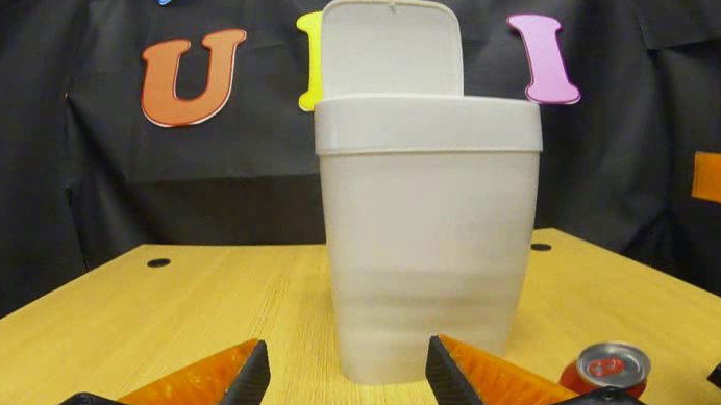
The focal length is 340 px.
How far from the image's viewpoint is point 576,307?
385 millimetres

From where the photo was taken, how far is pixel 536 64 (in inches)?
26.91

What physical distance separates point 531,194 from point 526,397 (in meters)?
0.206

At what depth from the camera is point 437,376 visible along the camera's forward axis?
5.18 inches

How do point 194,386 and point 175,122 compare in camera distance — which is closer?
point 194,386

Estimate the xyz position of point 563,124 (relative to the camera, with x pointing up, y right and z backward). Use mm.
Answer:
(227, 516, -714)

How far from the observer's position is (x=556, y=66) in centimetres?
67.7

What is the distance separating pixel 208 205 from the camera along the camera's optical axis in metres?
0.729

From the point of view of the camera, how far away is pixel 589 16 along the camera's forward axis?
64.5 cm

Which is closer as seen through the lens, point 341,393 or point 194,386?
point 194,386

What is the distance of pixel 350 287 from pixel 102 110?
857mm

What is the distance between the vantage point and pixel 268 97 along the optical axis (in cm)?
71.2

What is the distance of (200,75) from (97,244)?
0.604 m

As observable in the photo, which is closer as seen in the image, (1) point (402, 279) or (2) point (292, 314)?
(1) point (402, 279)

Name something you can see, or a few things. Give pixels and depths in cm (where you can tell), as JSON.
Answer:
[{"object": "red pop can", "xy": [606, 369]}, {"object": "wooden table", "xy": [127, 324], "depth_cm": 35.0}, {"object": "white bin", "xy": [427, 241], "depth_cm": 24.8}]

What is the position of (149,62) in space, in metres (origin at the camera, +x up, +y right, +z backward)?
(0.422, -0.553, -0.677)

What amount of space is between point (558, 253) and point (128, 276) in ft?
2.814

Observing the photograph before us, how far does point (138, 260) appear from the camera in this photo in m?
0.593
